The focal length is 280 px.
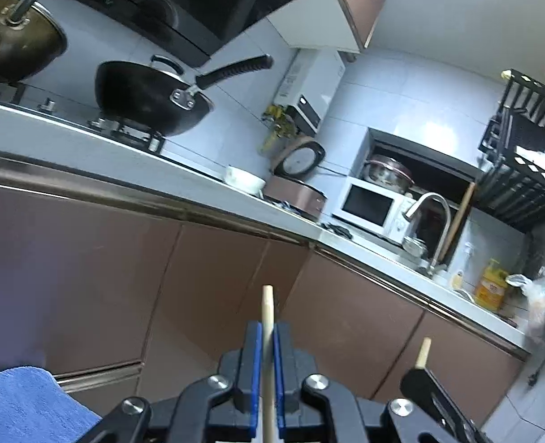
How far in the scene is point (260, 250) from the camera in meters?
0.67

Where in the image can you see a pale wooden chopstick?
(269, 383)

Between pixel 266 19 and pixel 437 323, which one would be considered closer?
pixel 437 323

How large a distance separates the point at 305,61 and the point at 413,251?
1105 mm

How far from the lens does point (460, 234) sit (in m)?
1.15

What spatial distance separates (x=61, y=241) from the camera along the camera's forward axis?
10.49 inches

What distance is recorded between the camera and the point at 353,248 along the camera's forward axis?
88.3 cm

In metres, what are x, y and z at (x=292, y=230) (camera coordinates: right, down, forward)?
(0.056, 0.025, 0.750)

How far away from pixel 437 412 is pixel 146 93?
61.8 centimetres

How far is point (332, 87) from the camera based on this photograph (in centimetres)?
146.7

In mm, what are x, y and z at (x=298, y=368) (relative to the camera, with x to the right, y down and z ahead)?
(9, 52, 88)

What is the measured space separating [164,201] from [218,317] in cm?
35.6

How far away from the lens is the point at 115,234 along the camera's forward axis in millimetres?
334

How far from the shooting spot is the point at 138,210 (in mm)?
356

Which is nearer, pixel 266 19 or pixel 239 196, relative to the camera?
pixel 239 196

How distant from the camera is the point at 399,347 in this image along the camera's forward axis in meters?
0.75

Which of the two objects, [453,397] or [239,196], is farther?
[453,397]

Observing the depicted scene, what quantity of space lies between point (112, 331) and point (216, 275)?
24.9 cm
